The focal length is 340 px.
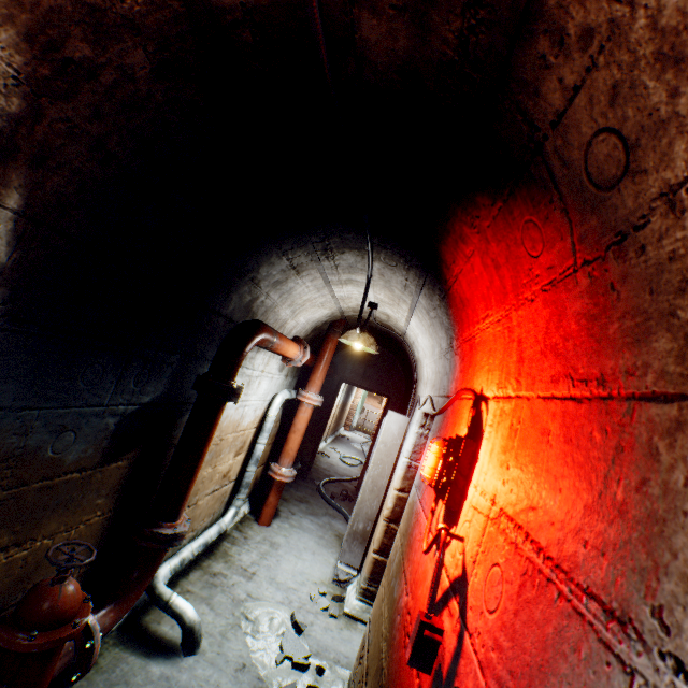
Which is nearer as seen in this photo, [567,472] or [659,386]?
[659,386]

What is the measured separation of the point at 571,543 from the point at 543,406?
14.1 inches

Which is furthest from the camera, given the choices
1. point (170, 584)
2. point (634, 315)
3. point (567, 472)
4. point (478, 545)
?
point (170, 584)

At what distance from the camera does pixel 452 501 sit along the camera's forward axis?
1354 mm

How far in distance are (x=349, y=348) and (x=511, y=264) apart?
6183 mm

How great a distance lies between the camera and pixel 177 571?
10.0 ft

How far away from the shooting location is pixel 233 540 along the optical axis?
12.9 feet

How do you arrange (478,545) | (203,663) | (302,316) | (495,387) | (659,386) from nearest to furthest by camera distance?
(659,386) < (478,545) < (495,387) < (203,663) < (302,316)

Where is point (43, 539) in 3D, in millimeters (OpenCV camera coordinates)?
(-1423, 924, 1629)

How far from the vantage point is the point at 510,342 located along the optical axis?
4.13ft

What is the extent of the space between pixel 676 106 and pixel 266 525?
5.10m

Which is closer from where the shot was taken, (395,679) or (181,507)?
(395,679)

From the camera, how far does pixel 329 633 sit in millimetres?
3045

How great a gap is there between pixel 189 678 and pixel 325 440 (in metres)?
9.01

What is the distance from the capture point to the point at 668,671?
0.42 metres

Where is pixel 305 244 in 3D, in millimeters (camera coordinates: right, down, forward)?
(-270, -703, 2432)

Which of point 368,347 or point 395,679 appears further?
point 368,347

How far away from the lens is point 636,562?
0.50m

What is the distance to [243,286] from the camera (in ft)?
8.20

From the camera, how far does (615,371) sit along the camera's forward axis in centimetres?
66

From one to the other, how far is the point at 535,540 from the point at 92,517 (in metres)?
2.21

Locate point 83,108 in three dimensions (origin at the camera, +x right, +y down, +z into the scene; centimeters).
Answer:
(-81, -73, 106)

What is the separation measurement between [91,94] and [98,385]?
119cm
